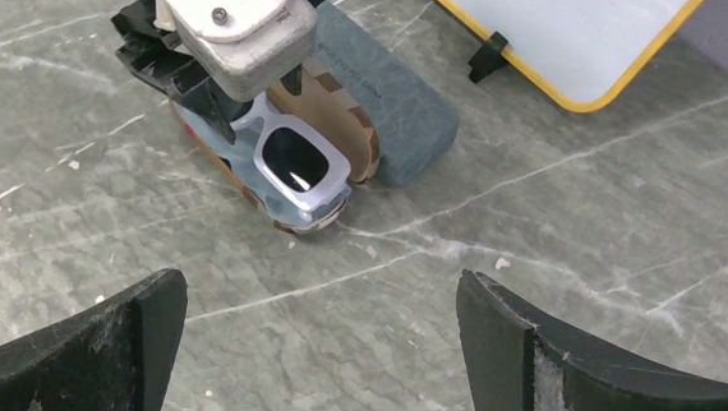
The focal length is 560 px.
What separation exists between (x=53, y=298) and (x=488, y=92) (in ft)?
1.139

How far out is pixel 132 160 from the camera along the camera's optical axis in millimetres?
406

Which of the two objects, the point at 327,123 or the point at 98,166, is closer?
the point at 327,123

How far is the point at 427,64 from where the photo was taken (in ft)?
1.476

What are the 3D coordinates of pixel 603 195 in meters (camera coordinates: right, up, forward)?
(0.168, 0.007, 0.396)

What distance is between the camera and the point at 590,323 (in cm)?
35.5

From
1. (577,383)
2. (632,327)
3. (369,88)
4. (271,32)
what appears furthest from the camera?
(369,88)

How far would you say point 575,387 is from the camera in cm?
7.6

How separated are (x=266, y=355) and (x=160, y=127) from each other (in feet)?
0.647

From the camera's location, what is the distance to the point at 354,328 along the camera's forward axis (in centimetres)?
35.1

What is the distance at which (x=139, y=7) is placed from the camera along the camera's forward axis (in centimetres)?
27.4

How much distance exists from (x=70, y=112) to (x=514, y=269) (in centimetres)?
35.3

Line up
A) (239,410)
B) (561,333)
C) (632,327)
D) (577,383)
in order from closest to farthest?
(577,383), (561,333), (239,410), (632,327)

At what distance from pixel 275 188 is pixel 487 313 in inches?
10.31

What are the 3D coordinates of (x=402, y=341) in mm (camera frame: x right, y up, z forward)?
(24, -85, 348)

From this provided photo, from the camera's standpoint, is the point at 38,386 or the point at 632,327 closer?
the point at 38,386

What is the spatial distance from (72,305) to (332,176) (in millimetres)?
192

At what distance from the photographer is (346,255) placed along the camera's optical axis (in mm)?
374

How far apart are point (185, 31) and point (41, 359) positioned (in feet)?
0.475

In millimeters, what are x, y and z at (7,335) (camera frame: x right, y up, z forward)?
(-231, -84, 345)

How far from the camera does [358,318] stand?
1.163ft

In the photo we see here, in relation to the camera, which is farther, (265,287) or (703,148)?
(703,148)

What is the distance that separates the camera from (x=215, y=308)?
1.168ft
